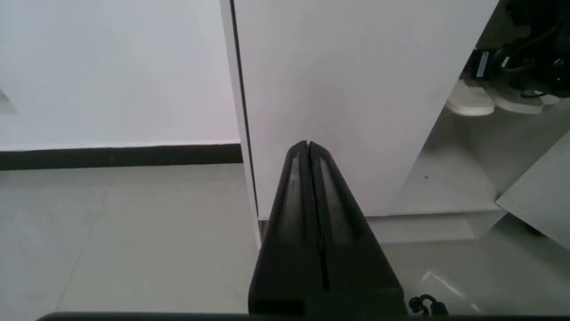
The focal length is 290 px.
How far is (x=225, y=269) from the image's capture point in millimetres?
567

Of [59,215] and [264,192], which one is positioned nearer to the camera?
[264,192]

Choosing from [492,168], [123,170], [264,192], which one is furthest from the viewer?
[123,170]

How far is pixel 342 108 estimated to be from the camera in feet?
1.038

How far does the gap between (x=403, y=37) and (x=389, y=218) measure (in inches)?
17.87

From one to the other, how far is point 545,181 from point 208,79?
58.7 centimetres

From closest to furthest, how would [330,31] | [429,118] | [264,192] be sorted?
[330,31]
[429,118]
[264,192]

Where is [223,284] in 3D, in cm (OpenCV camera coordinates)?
(-11.1, 23.0, 55.0)

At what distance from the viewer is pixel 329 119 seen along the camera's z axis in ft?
1.074

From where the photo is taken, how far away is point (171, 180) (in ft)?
2.233

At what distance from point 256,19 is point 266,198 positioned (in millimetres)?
258

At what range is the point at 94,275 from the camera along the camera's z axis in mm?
560

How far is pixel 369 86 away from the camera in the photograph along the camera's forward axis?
0.976 ft

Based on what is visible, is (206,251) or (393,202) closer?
(393,202)

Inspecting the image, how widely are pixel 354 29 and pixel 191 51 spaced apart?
351 millimetres

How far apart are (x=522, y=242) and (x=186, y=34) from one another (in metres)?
0.795

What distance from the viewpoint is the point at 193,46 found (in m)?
0.507

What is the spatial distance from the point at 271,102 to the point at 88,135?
53.0 cm

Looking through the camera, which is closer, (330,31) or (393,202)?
(330,31)

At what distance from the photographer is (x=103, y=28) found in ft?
1.579

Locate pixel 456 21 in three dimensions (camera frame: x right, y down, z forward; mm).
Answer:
(153, -124, 253)

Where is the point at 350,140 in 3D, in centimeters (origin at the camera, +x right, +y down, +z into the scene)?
(8.2, -2.8, 35.3)

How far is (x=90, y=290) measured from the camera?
0.544 meters
